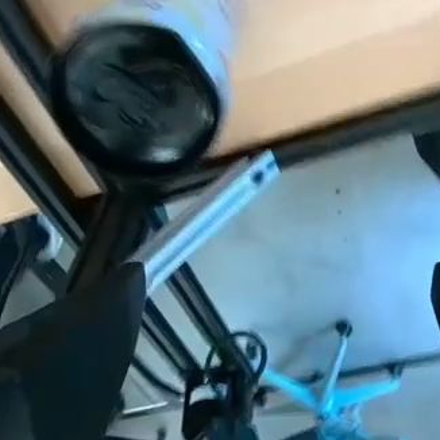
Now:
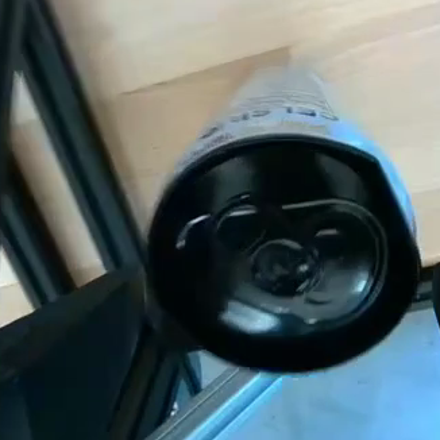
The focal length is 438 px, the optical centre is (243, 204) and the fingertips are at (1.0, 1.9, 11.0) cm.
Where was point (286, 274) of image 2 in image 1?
[144, 117]
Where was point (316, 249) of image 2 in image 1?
[157, 98]
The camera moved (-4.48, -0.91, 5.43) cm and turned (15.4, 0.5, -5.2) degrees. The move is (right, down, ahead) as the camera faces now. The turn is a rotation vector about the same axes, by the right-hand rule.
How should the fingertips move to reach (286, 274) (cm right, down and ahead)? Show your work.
In image 1: (144, 117)
Lens distortion: small
Corrected for the turn = (144, 117) rotated by (-15.4, -0.5, 5.2) degrees = (145, 227)
Shift in x = 145 - 286 = -141 px
Pixels from centre = 145 - 243 = -98 px
Depth = (focal length · move right - pixels from centre · move ahead) / shift = (438 · (-4.48) - (-98) · 5.43) / (-141) = (-1962.24 - (-532.14)) / (-141) = -1430.1 / (-141) = 10.1 cm
Right of the camera = (x - centre x) · depth / focal length = (286 - 243) · 10.1 / 438 = 1.0 cm
Down from the camera = (y - centre y) · depth / focal length = (274 - 204) · 10.1 / 438 = 1.6 cm
Offset = (right, down, depth) - fingertips = (1.0, 1.6, 10.1) - (1.0, 1.9, 11.0) = (0.0, -0.3, -0.9) cm
Would closing now pinch that exact spot? yes
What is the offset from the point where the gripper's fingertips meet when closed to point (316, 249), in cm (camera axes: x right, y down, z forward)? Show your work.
In image 1: (157, 98)
Lens distortion: small
Corrected for the turn = (157, 98) rotated by (-15.4, -0.5, 5.2) degrees = (160, 210)
Shift in x = 160 - 316 = -156 px
Pixels from centre = 160 - 243 = -83 px
Depth = (focal length · move right - pixels from centre · move ahead) / shift = (438 · (-4.48) - (-83) · 5.43) / (-156) = (-1962.24 - (-450.69)) / (-156) = -1511.55 / (-156) = 9.7 cm
Right of the camera = (x - centre x) · depth / focal length = (316 - 243) · 9.7 / 438 = 1.6 cm
Down from the camera = (y - centre y) · depth / focal length = (249 - 204) · 9.7 / 438 = 1.0 cm
Offset = (right, down, depth) - fingertips = (1.6, 1.0, 9.7) - (1.0, 1.9, 11.0) = (0.6, -0.9, -1.3) cm
Would closing now pinch that exact spot? maybe
